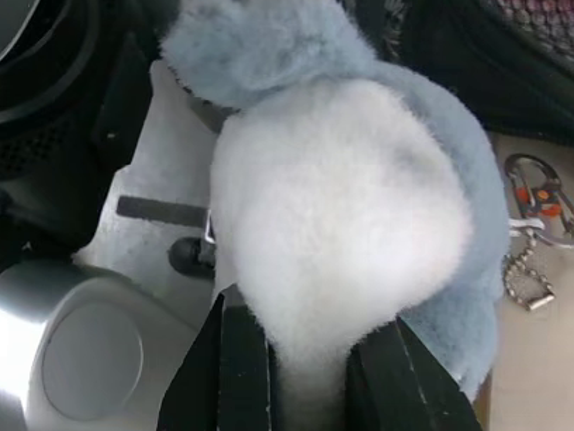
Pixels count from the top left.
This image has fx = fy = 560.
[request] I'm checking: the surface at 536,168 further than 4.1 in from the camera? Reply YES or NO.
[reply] YES.
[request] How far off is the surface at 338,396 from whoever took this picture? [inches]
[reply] 2.9
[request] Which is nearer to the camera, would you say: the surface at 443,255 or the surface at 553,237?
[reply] surface at 443,255
